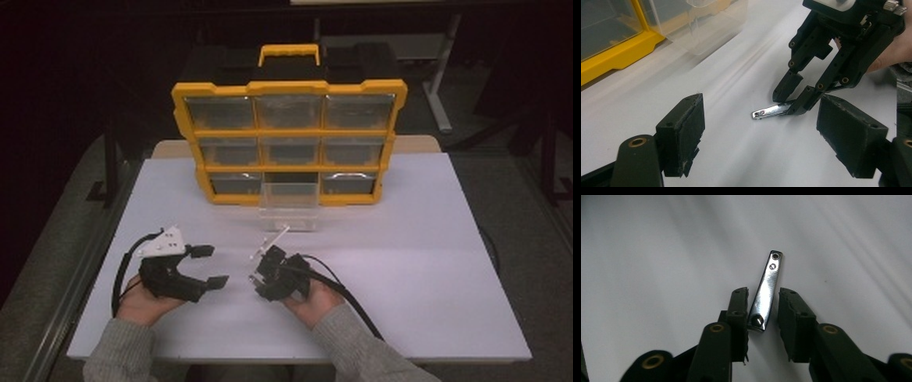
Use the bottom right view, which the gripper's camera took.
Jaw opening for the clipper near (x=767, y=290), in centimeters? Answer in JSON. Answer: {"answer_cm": 1.1}
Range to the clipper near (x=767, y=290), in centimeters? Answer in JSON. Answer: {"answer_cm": 11.0}
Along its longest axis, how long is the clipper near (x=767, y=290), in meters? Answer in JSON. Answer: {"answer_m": 0.057}
